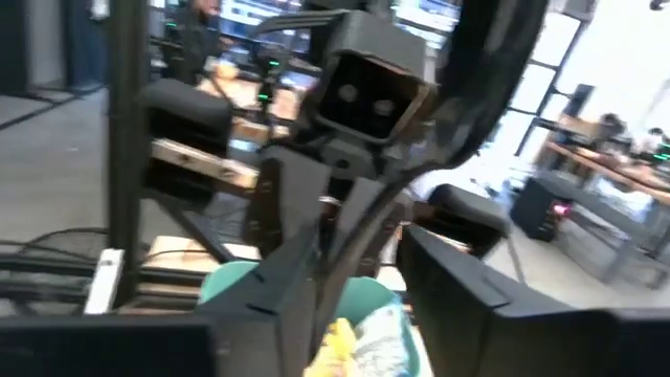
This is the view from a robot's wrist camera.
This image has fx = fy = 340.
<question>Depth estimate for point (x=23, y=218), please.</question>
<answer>1.85 metres.</answer>
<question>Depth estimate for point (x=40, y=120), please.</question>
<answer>2.97 metres.</answer>
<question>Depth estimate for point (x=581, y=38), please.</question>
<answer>3.67 metres.</answer>
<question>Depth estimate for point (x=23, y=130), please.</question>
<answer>2.76 metres.</answer>
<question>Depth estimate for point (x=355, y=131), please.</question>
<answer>0.18 metres.</answer>
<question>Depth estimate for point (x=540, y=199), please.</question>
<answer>3.28 metres.</answer>
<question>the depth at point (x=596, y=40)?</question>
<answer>3.61 metres.</answer>
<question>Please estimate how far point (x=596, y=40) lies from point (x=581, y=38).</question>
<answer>0.14 metres.</answer>
